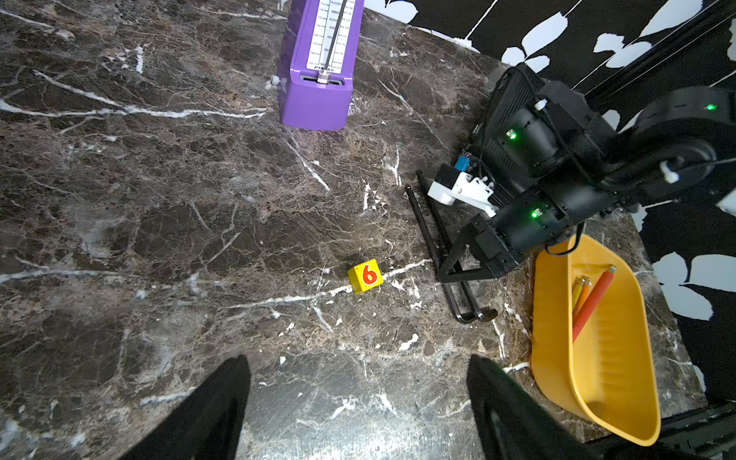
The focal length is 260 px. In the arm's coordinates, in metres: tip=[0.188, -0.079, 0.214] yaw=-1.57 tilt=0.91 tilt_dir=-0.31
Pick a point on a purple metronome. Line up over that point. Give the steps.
Purple metronome: pixel (318, 51)
Where the gripper would land: (294, 348)
Offset right in the image ≈ -0.013 m (measured parallel to the ground, though from here the point appears right of the landing spot)
Offset up in the image ≈ 0.284 m
Image right, in the arm's axes = (cos(yaw), sin(yaw)) = (cos(-1.57), sin(-1.57)) = (0.001, -1.000)
Image up, in the arm's axes = (-sin(yaw), cos(yaw)) = (1.000, 0.001)
Move = offset right × image right + offset up × image up = -0.013 × (0.001, -1.000) + 0.284 × (1.000, 0.001) = (0.284, 0.013) m
Goal = tip + move = (0.188, -0.079) + (0.284, 0.013) = (0.472, -0.066) m
Length of the move = √(0.284² + 0.013²) = 0.284 m
Already lined up (within 0.02 m)? 0.284 ≥ 0.02, so no
